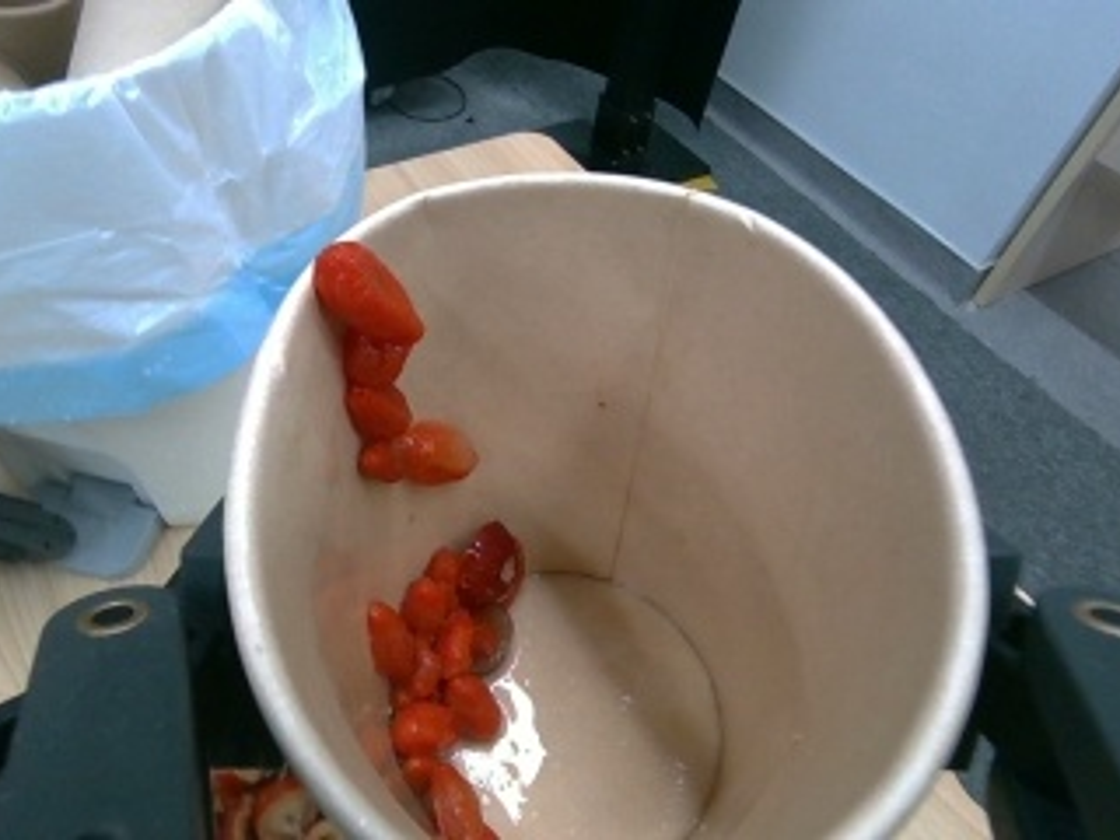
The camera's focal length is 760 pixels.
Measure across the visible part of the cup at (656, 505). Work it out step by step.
True size ≈ 7.1 cm
Edges: (229, 505), (978, 505)
Size in the image = 978 − 229 = 749 px
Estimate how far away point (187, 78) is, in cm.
22.8
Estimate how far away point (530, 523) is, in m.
0.163
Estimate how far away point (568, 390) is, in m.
0.134
